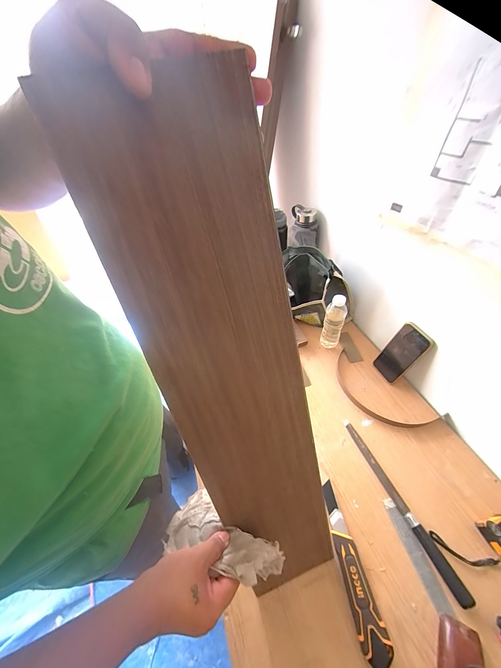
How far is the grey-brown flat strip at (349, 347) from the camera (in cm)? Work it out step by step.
Opposite edges: (342, 332), (356, 362)
Real span ≈ 10.6 cm
Apparent span = sqrt((356 - 342)^2 + (362 - 332)^2) = 33 px
Focal length ≈ 240 px
Distance from the camera = focal length * real span / apparent span = 240 * 10.6 / 33 = 77.1 cm
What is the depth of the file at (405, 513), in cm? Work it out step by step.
Opposite edges: (347, 422), (471, 609)
Real span ≈ 46.0 cm
Apparent span = sqrt((471 - 347)^2 + (609 - 422)^2) = 224 px
Distance from the camera = focal length * real span / apparent span = 240 * 46.0 / 224 = 49.3 cm
